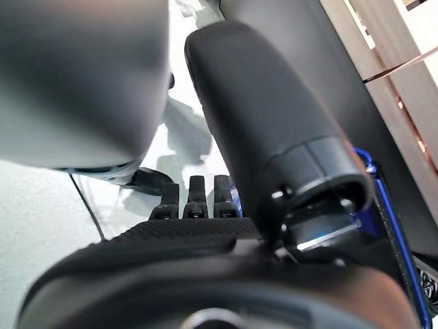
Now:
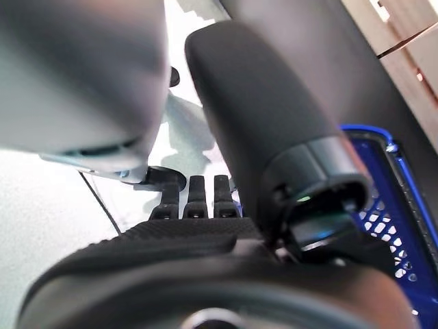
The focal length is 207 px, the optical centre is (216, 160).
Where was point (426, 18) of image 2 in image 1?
[408, 52]
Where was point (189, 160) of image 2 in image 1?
[178, 162]
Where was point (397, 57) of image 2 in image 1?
[381, 85]
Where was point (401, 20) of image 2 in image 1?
[386, 50]
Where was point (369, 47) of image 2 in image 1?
[356, 72]
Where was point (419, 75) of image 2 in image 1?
[400, 103]
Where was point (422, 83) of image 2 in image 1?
[402, 111]
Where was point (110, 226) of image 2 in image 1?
[93, 225]
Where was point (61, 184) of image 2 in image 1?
[46, 180]
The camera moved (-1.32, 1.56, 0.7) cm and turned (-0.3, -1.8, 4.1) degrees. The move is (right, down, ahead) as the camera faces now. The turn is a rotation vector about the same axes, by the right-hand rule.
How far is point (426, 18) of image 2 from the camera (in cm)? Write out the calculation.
Same point in image 1: (408, 52)
Lens distortion: too large to triangulate
Estimated depth: about 24.6 cm
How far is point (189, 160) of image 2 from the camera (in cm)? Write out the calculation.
Same point in image 1: (178, 162)
Lens distortion: small
With the camera's turn undone = (178, 162) rotated by (0.3, 1.8, -4.1) degrees = (185, 163)
Parallax in x = 185 - 189 = -4 px, too small to triangulate
Estimated depth: about 61.5 cm
